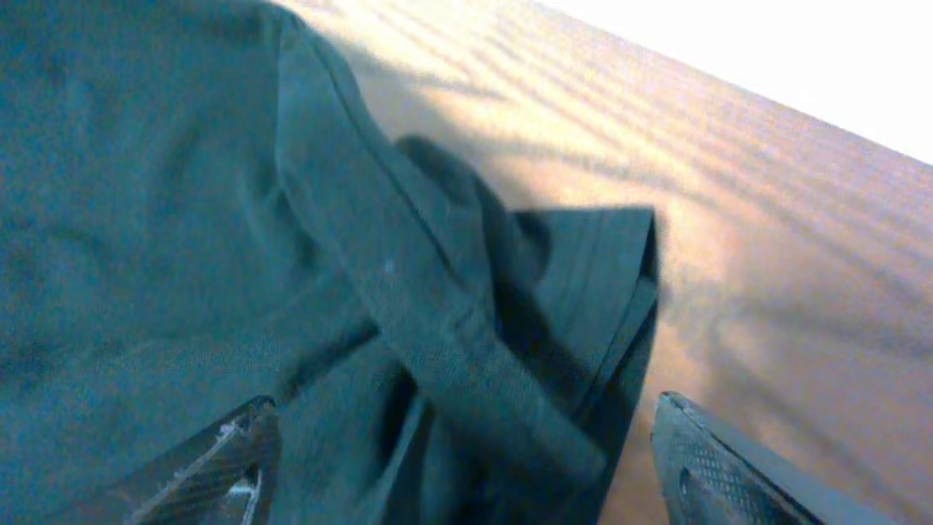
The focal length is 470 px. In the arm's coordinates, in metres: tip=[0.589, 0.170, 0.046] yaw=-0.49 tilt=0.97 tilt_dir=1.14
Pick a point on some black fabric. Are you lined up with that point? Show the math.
Black fabric: at (254, 253)
Where the gripper would land if lowered vertically: (474, 463)
Error right in the picture ≈ -0.082 m
Error up in the picture ≈ 0.072 m
Picture right, in the arm's axes = (cos(yaw), sin(yaw)) = (cos(-0.49), sin(-0.49)) = (0.882, -0.471)
Picture up, in the arm's axes = (-sin(yaw), cos(yaw)) = (0.471, 0.882)
Move = error right · picture right + error up · picture up = -0.082 · (0.882, -0.471) + 0.072 · (0.471, 0.882) = (-0.038, 0.102) m
New position = tip + move = (0.589, 0.170) + (-0.038, 0.102) = (0.551, 0.272) m
Length of the move = √((-0.038)² + 0.102²) = 0.109 m
Lined up (within 0.02 m)? 0.109 ≥ 0.02, so no
